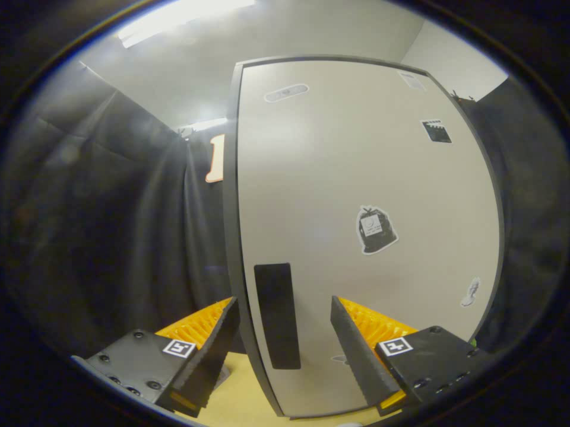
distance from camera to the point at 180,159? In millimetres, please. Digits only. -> 844
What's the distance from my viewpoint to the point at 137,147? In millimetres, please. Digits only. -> 562
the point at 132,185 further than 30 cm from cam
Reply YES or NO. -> YES
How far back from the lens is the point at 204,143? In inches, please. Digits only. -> 34.4
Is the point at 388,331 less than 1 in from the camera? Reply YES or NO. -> NO
